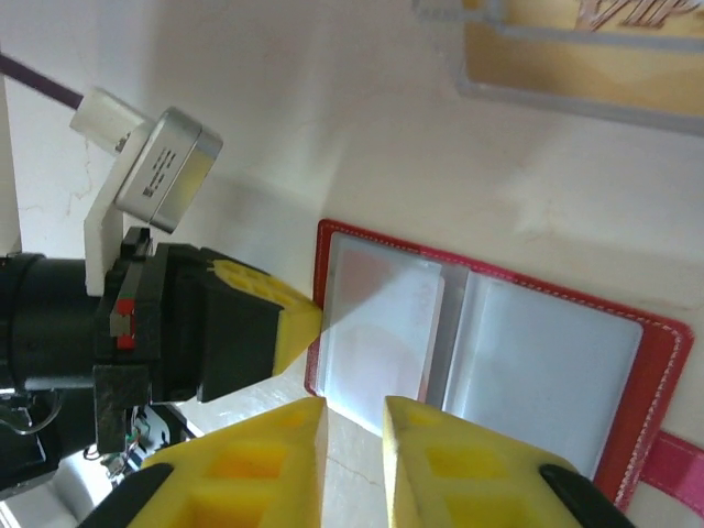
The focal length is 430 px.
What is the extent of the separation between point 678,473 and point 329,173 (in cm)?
18.3

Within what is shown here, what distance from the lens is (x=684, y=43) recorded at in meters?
0.110

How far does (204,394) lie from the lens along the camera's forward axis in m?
0.195

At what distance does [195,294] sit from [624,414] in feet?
0.555

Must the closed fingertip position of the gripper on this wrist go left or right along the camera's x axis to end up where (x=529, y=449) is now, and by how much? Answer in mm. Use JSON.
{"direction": "right", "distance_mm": 27}

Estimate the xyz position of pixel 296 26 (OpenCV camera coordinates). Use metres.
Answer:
(-0.027, -0.119, 0.215)

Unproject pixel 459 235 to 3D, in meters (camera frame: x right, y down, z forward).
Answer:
(0.046, -0.012, 0.181)

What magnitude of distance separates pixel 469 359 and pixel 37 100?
484 mm

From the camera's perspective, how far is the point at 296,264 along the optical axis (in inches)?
9.58

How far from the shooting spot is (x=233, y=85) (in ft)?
0.823

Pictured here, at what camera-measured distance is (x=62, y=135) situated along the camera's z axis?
40.6 centimetres

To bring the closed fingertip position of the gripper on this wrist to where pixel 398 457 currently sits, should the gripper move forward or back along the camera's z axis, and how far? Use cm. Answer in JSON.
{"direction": "back", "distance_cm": 2.7}

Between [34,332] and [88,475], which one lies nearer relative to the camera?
[34,332]

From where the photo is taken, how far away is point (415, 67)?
180 millimetres

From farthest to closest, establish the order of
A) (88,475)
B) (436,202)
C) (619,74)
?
(88,475) → (436,202) → (619,74)

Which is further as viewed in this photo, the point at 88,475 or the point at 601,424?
the point at 88,475

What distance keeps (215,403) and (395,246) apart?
208mm

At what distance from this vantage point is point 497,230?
170mm

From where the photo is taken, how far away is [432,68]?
0.176 meters

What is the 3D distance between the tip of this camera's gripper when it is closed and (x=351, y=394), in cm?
13.4

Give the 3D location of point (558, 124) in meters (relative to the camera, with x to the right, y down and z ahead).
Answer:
(0.073, -0.049, 0.151)

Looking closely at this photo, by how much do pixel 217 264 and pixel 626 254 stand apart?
0.561 feet

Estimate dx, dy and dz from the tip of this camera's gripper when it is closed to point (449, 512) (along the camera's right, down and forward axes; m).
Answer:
(0.011, -0.002, -0.040)

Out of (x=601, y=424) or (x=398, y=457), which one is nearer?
(x=398, y=457)

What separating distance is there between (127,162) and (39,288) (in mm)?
67

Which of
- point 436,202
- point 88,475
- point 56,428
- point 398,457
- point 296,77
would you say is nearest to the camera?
point 398,457

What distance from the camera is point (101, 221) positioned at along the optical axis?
0.161 metres
